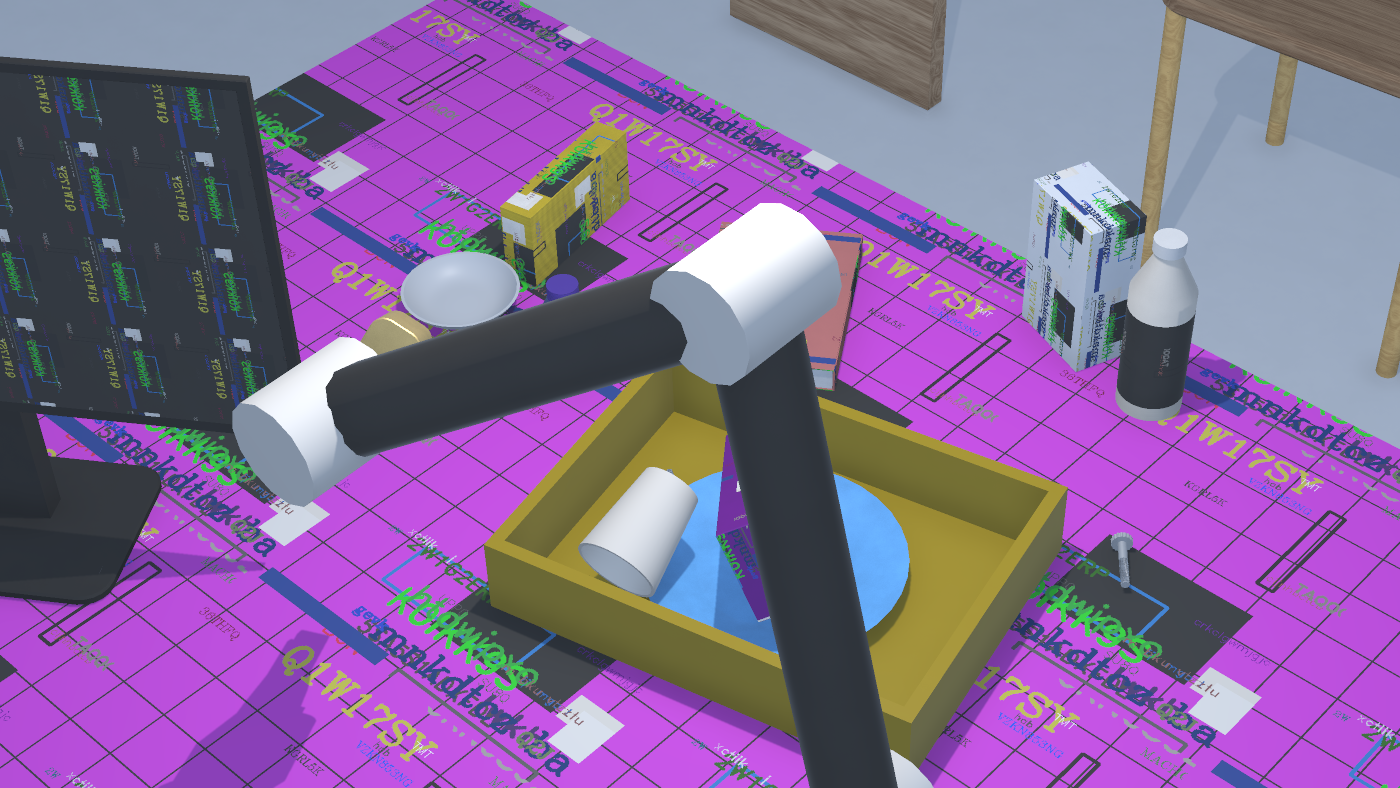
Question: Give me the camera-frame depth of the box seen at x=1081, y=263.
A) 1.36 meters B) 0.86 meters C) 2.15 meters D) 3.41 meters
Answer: C)

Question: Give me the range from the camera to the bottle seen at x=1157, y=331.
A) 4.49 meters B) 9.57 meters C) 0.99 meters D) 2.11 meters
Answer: D)

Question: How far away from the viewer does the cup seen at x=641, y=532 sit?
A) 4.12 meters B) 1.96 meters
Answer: B)

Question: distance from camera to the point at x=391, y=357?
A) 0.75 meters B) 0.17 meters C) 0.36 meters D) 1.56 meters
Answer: D)

